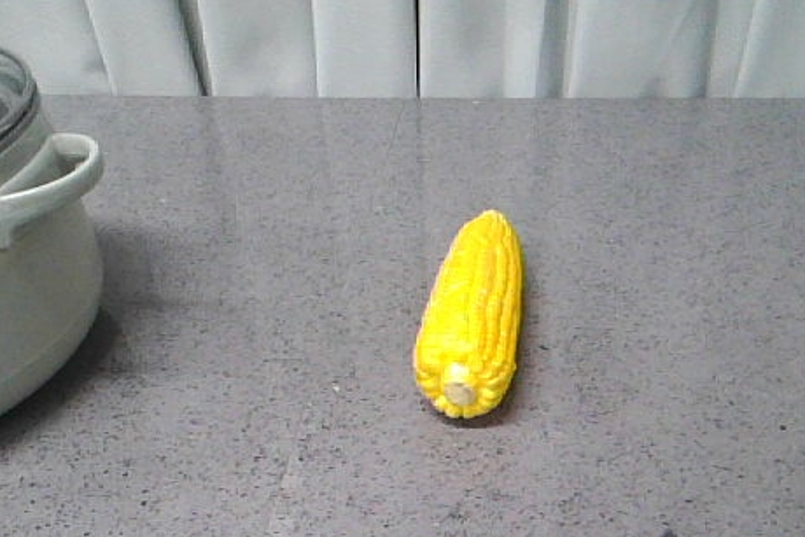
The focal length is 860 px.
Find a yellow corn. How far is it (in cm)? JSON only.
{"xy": [464, 357], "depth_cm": 41.0}
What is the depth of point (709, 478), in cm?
39.7
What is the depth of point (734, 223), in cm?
57.1
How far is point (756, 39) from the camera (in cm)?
69.4
